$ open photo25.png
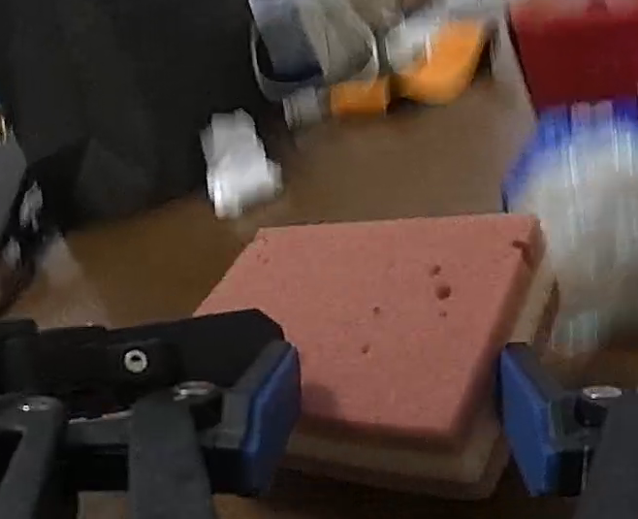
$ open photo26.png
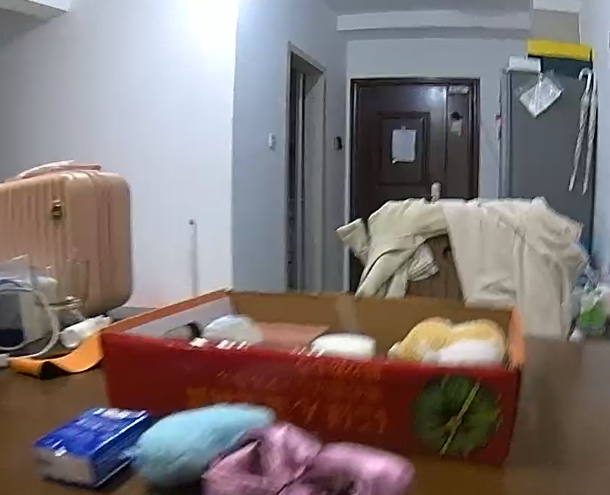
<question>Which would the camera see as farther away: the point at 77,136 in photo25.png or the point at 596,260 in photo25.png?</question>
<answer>The point at 77,136 in photo25.png</answer>
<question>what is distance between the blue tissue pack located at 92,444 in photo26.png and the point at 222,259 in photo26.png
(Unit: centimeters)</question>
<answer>280.6 cm</answer>
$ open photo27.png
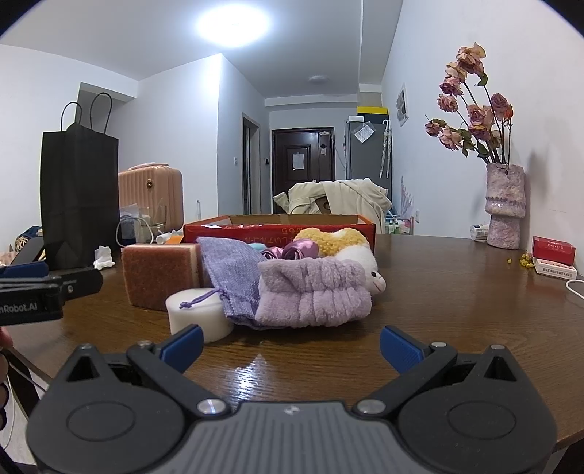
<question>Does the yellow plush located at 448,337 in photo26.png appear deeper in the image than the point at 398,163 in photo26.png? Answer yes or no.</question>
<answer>No</answer>
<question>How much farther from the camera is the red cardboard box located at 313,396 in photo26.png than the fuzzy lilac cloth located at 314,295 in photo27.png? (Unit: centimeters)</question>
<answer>13.6 cm</answer>
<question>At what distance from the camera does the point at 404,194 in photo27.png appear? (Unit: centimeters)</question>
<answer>233.4 cm</answer>
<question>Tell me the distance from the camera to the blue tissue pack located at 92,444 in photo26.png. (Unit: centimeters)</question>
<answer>31.1 cm</answer>
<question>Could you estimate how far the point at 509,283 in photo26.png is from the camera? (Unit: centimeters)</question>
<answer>117.7 cm</answer>
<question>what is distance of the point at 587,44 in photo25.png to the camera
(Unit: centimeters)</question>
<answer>33.2 cm</answer>
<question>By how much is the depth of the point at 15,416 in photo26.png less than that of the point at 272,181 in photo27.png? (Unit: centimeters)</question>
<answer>452.9 cm</answer>
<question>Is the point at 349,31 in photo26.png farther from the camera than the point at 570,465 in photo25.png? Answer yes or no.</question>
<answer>Yes</answer>
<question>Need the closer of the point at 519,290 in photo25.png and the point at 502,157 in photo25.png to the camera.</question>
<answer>The point at 519,290 in photo25.png</answer>
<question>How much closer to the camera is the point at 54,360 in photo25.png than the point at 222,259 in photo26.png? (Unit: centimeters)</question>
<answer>295.5 cm</answer>
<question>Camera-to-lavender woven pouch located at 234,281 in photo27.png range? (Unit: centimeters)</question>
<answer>24.2 cm</answer>
